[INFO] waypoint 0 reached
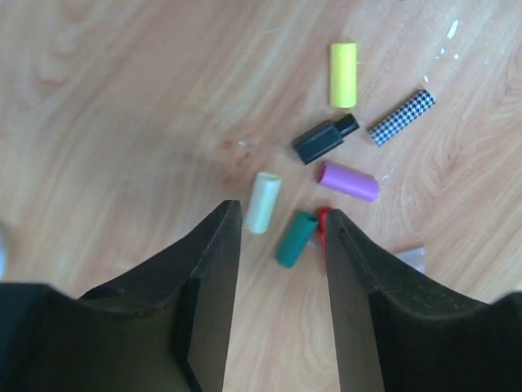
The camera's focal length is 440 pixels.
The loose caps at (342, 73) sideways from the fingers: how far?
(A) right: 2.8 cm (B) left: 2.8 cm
(A)
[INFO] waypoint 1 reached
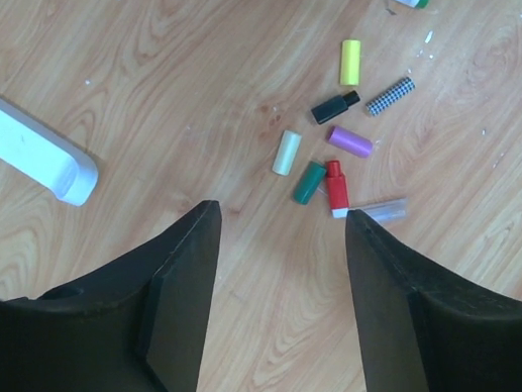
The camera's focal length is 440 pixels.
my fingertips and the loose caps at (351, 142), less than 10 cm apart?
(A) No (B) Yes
(A)
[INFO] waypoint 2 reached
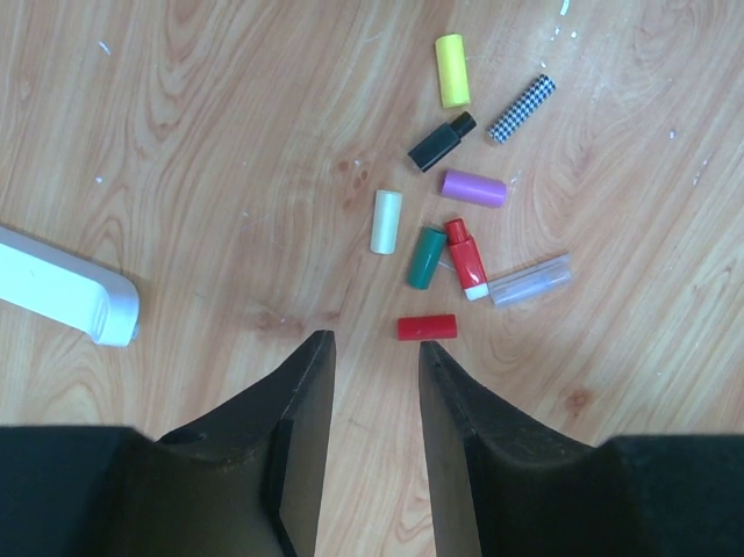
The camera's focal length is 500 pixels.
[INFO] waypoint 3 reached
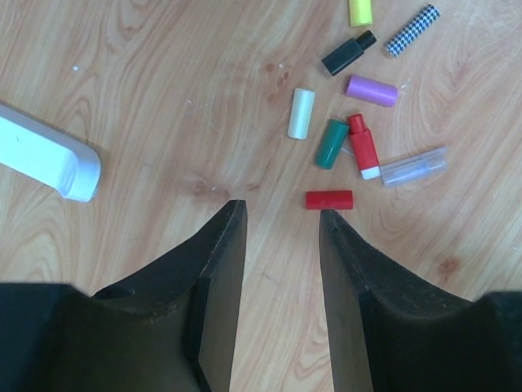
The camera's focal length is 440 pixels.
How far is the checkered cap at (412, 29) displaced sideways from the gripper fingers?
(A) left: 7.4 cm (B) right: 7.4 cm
(B)
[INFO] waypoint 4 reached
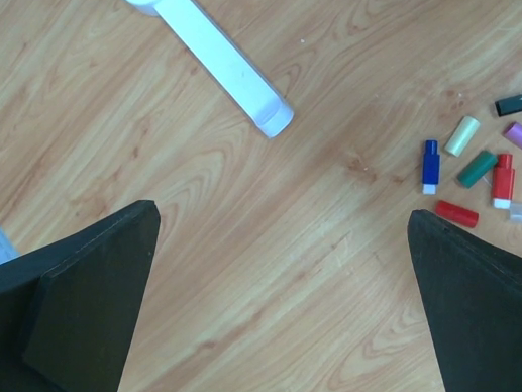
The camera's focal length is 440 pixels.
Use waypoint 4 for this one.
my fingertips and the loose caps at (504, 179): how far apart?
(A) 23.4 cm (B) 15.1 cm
(A)
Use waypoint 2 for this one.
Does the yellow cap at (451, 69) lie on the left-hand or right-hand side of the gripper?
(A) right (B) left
(A)
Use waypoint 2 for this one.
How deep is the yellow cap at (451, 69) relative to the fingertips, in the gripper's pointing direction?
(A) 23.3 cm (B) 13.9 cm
(B)
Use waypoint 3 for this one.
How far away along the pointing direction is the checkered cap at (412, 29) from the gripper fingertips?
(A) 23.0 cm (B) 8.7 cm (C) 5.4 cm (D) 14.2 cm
(D)
